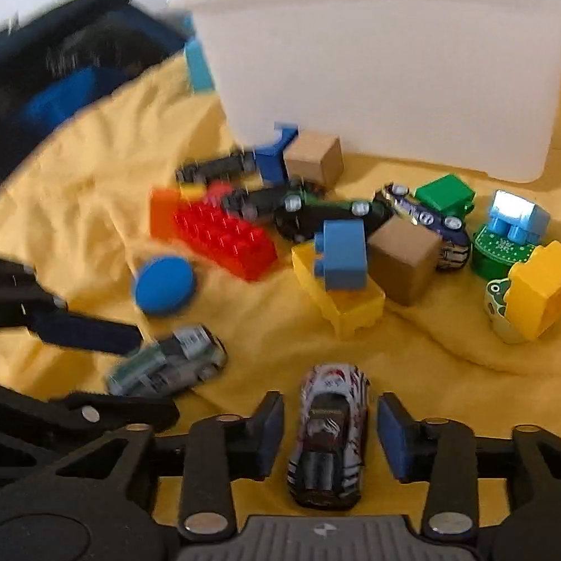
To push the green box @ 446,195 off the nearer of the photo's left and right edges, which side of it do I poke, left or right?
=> left
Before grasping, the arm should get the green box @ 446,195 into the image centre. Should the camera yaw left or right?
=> right
